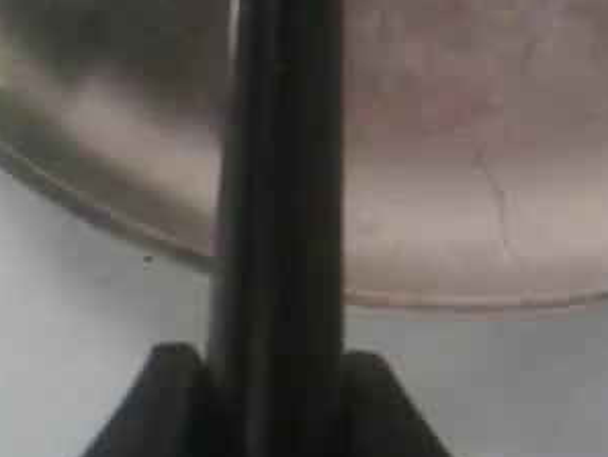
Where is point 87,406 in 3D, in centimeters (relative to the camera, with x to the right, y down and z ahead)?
(-4.1, 3.3, 19.0)

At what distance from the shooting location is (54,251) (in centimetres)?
19.2

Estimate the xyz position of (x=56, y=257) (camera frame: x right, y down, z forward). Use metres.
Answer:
(-0.048, 0.005, 0.192)

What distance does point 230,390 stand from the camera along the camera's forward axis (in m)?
0.108

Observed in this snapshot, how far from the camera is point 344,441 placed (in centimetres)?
10.5

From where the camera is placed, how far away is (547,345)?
0.195 m

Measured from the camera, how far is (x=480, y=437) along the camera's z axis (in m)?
0.192

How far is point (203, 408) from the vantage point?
110mm

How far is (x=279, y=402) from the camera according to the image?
0.348 feet

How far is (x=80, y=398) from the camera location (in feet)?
0.622

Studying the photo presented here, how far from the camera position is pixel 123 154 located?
0.535 ft

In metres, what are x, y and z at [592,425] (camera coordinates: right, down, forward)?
(0.054, 0.037, 0.194)
